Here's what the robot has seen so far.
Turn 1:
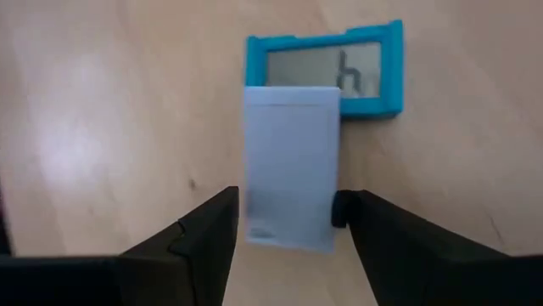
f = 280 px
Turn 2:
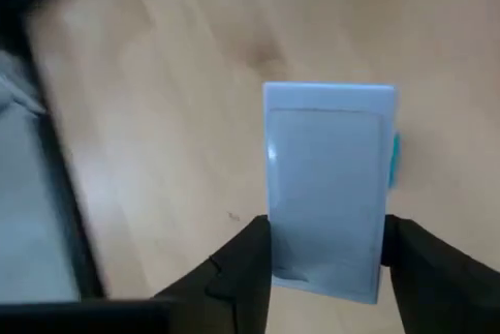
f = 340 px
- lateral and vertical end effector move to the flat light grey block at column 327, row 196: 0.1 inches to the left and 0.7 inches up
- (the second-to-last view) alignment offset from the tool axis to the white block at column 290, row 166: 0.1 inches to the left and 0.5 inches up
